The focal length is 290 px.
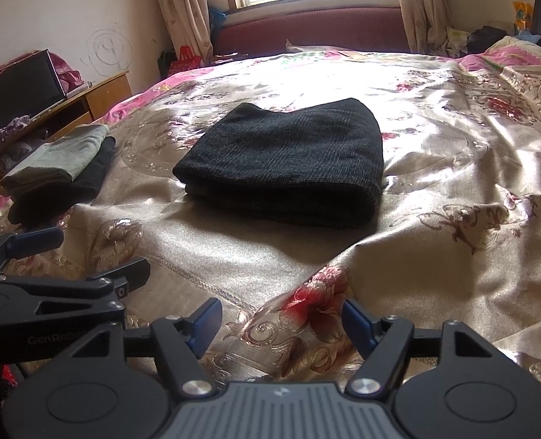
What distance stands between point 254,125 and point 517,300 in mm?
346

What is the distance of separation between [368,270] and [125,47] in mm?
2697

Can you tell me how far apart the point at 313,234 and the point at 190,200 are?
0.151 m

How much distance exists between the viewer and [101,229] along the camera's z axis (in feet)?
0.890

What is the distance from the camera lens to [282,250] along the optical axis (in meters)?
0.237

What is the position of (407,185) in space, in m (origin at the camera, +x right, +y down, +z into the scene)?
(0.150, -0.040, 0.287)

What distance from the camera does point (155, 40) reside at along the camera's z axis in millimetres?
2204

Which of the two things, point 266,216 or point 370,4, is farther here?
point 370,4

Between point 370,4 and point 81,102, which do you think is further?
point 370,4

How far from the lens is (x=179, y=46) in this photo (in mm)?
2169

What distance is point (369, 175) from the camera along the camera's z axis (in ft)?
0.813

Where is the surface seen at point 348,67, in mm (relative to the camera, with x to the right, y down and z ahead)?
(245, -494, 798)

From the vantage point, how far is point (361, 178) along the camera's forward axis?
236 millimetres

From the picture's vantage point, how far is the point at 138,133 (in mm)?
590

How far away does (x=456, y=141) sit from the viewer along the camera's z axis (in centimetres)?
33.2

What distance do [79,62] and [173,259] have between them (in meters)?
2.282

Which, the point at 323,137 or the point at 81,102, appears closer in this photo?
the point at 323,137

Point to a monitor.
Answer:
(20,90)
